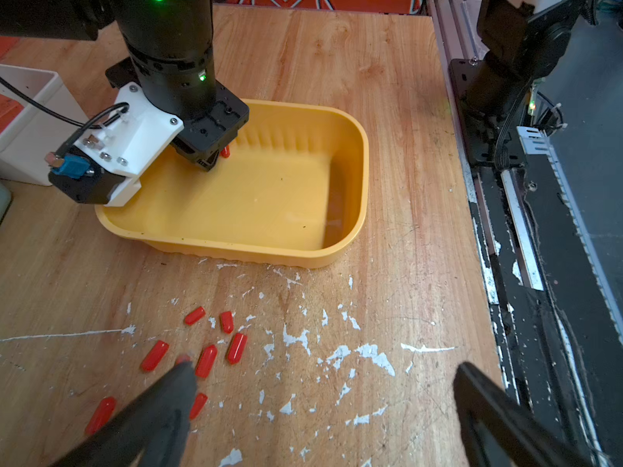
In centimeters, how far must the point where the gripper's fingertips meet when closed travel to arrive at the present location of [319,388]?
15.6

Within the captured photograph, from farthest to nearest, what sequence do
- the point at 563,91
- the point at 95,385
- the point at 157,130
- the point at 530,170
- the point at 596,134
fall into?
the point at 563,91 → the point at 596,134 → the point at 530,170 → the point at 95,385 → the point at 157,130

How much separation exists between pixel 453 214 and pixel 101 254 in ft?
1.281

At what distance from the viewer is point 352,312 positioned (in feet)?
0.843

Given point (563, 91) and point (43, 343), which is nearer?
point (43, 343)

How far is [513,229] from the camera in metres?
0.292

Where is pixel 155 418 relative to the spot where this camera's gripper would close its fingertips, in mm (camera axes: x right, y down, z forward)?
(-49, 2, -18)

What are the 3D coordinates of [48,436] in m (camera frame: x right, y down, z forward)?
(-0.211, 0.153, 0.224)

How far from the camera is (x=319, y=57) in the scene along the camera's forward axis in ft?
1.400

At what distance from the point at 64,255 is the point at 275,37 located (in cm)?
42.7

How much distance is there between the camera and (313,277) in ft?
0.892

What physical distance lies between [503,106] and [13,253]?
1.947 feet

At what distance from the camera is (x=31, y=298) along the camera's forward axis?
0.270 m

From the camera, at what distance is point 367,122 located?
36.1 cm

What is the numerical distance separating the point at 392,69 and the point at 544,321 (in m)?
0.377

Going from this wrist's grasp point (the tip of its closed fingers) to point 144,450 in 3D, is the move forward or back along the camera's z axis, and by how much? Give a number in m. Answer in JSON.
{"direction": "back", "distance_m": 0.017}

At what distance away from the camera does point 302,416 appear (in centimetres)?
22.4

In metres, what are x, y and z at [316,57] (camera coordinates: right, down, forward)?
(0.009, -0.273, 0.426)

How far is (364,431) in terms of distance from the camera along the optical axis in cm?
21.8

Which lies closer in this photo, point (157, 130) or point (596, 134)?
point (157, 130)

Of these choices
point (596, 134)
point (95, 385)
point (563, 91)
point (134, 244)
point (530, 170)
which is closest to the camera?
point (95, 385)

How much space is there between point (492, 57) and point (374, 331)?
33.7 centimetres

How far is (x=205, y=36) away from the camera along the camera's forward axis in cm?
17.8

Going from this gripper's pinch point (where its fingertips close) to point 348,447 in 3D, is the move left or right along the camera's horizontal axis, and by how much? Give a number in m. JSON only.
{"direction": "right", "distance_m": 0.026}

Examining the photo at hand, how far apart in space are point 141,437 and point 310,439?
0.599 feet

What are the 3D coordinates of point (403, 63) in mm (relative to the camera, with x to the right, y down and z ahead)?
(151, -261, 416)

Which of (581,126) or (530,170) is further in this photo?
(581,126)
